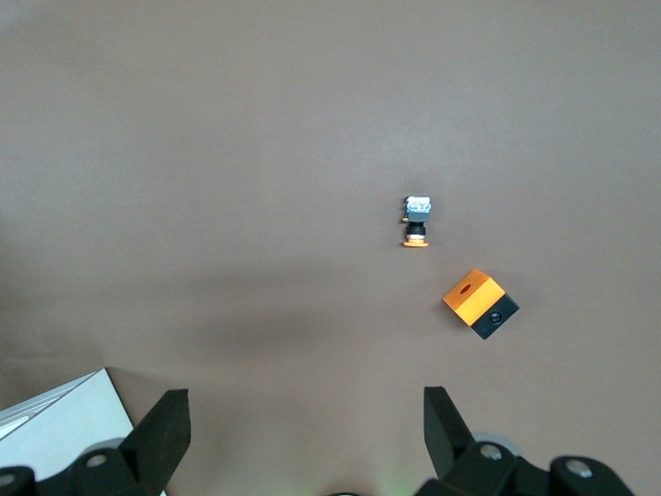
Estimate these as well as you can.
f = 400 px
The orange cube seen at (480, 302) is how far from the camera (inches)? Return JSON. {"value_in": 22.7}
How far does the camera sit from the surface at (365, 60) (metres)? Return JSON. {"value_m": 0.606}
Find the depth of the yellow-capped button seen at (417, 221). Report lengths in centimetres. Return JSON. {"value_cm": 61.1}
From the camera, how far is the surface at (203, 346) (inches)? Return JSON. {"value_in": 26.7}
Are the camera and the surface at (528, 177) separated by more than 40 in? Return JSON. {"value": false}
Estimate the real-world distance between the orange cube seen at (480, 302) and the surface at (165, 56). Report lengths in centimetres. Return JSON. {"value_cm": 60.5}
